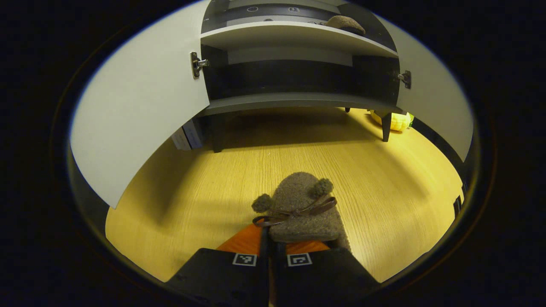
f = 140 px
The surface at (351, 102) has a depth from the camera of 22.5 centimeters.
The scene depth at the wooden floor at pixel (384, 187) is 18.7 centimeters.
The shoe cabinet at pixel (294, 100) lies at roughly 23.0 centimeters from the camera.
The distance from the camera to the brown fuzzy shoe at pixel (298, 209) is 11.6 centimeters.
Between the surface at (329, 204) and the surface at (363, 87), the nearer to the camera turns out to be the surface at (329, 204).
A straight line from the shoe cabinet at pixel (294, 100) to the surface at (210, 206) would be 25.7 centimeters long.
Measured from the camera, the surface at (364, 95) sits behind the surface at (210, 206) by 11.1 centimeters.
